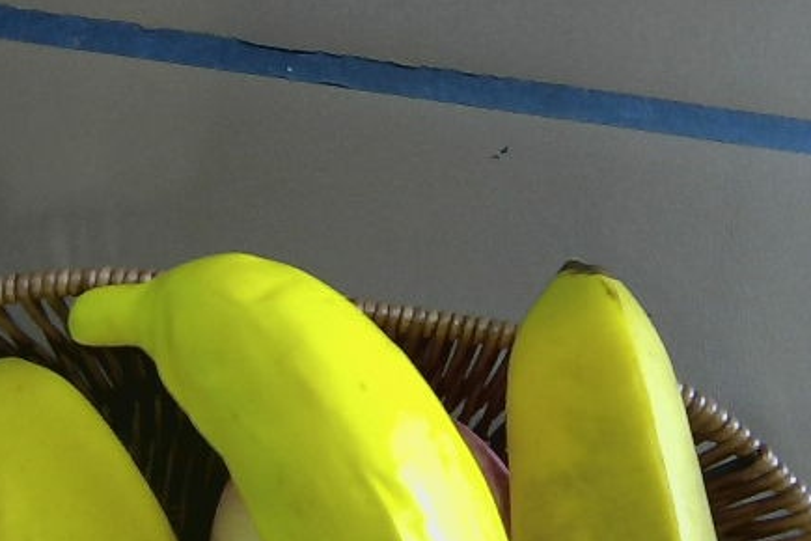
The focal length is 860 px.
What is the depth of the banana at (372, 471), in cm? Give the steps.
Physical size: about 3.8 cm
Edges: (264, 540), (451, 421)
Size in the image = sqrt((451 - 264)^2 + (540 - 421)^2) = 222 px
Depth = focal length * physical size / size in the image = 860 * 3.8 / 222 = 14.7 cm
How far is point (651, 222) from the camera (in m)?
0.257
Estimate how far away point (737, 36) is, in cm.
25.8
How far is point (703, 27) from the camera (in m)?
0.258
